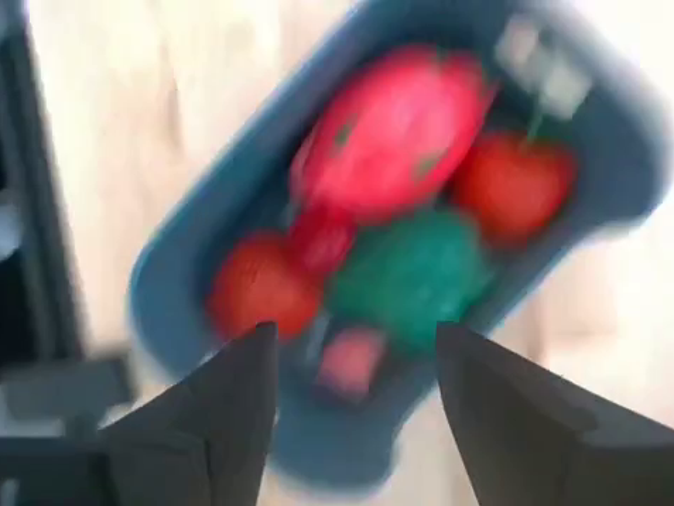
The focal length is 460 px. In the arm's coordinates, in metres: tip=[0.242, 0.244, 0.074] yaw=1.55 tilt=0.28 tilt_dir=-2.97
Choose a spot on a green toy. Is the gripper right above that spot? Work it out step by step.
Green toy: at (410, 281)
Going straight down, the gripper lands at: (358, 293)
Gap right in the picture ≈ 0.018 m
Gap up in the picture ≈ 0.005 m
Picture right, in the arm's axes = (cos(yaw), sin(yaw)) = (cos(1.55), sin(1.55)) = (0.021, 1.000)
Picture up, in the arm's axes = (-sin(yaw), cos(yaw)) = (-1.000, 0.021)
Move = gap right × picture right + gap up × picture up = 0.018 × (0.021, 1.000) + 0.005 × (-1.000, 0.021) = (-0.005, 0.018) m
Goal = tip + move = (0.242, 0.244) + (-0.005, 0.018) = (0.237, 0.262) m
Length of the move = √((-0.005)² + 0.018²) = 0.019 m
Lined up (within 0.02 m)? 0.019 < 0.02, so yes
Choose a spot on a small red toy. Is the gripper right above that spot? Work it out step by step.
Small red toy: at (387, 143)
Going straight down, the gripper lands at: (358, 293)
Gap right in the picture ≈ 0.009 m
Gap up in the picture ≈ 0.052 m
Picture right, in the arm's axes = (cos(yaw), sin(yaw)) = (cos(1.55), sin(1.55)) = (0.021, 1.000)
Picture up, in the arm's axes = (-sin(yaw), cos(yaw)) = (-1.000, 0.021)
Move = gap right × picture right + gap up × picture up = 0.009 × (0.021, 1.000) + 0.052 × (-1.000, 0.021) = (-0.052, 0.010) m
Goal = tip + move = (0.242, 0.244) + (-0.052, 0.010) = (0.190, 0.254) m
Length of the move = √((-0.052)² + 0.010²) = 0.053 m
Lined up (within 0.02 m)? 0.053 ≥ 0.02, so no
